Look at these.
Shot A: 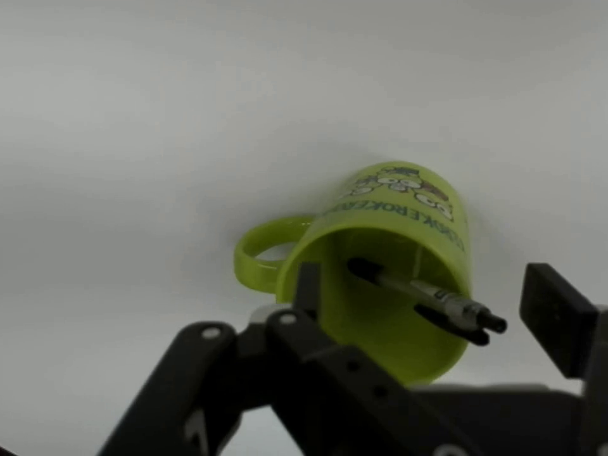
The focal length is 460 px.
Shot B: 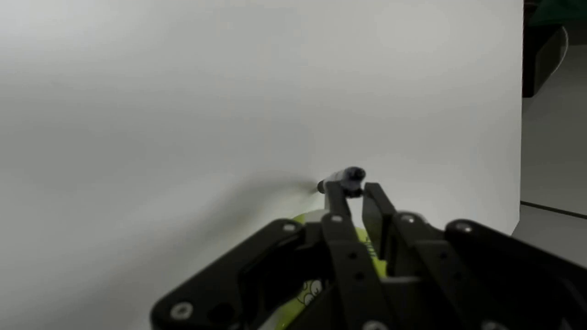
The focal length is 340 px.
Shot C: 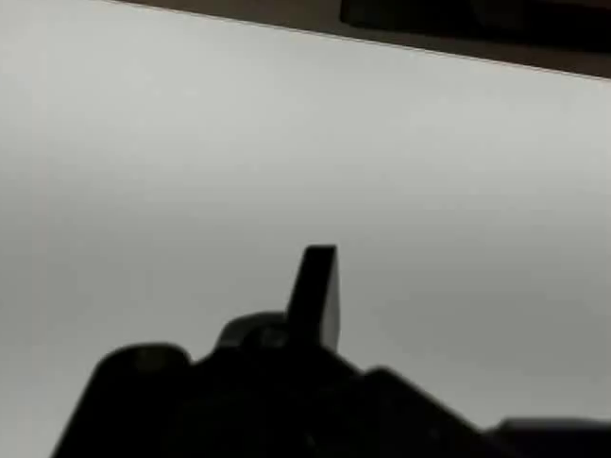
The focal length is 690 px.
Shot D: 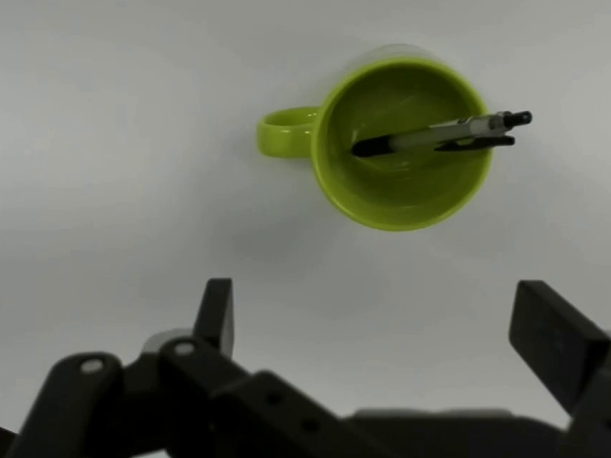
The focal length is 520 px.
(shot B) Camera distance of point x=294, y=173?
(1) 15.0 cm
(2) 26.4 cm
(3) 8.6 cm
2
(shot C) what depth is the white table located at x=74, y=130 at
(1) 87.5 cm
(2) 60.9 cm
2
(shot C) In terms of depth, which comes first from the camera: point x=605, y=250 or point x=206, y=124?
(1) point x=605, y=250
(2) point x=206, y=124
1
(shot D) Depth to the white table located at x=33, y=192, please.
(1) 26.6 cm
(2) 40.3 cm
2
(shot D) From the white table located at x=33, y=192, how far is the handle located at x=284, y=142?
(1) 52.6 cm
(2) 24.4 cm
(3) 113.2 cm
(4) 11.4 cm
2
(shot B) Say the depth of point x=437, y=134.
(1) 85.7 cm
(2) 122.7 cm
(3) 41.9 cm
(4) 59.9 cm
3
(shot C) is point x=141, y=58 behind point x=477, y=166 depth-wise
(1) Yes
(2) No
1
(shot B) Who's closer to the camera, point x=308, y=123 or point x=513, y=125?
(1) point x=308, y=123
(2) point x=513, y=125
1
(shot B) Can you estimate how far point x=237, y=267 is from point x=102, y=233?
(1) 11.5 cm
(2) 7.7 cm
1
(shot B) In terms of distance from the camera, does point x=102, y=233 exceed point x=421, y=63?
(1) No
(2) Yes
1
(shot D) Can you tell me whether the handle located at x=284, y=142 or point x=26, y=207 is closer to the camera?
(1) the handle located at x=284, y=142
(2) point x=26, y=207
1
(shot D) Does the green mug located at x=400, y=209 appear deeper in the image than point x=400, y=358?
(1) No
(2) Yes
1
